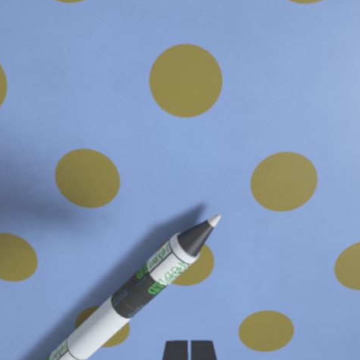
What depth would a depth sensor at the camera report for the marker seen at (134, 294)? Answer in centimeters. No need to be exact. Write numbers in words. fifteen centimetres
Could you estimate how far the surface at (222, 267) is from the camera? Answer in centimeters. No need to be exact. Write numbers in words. sixteen centimetres
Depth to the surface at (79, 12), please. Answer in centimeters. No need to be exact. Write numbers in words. twelve centimetres
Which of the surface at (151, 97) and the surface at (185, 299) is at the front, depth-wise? the surface at (151, 97)
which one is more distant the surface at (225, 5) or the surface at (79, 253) the surface at (79, 253)
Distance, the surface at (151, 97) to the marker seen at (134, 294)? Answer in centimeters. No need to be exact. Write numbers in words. seven centimetres
